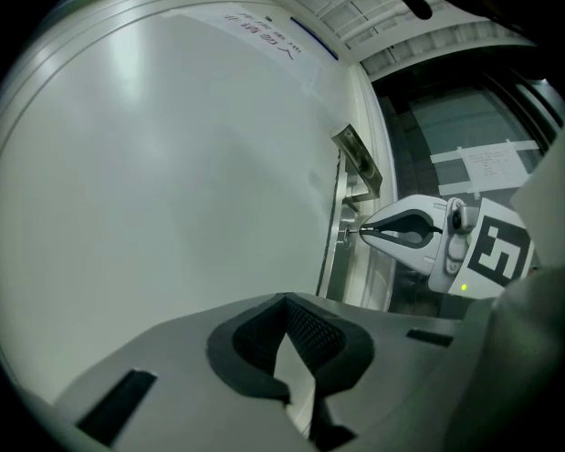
nearer item, the surface at (235, 235) vs the surface at (174, 226) - The surface at (174, 226)
camera range to the surface at (247, 104) - 12.3 cm
straight-line distance the surface at (195, 180) to the surface at (196, 289) - 8.7 cm
the surface at (253, 160) rearward offset from the surface at (195, 180) - 3.1 cm
range to the surface at (179, 277) - 8.7 cm
the surface at (196, 289) camera range - 9.4 cm
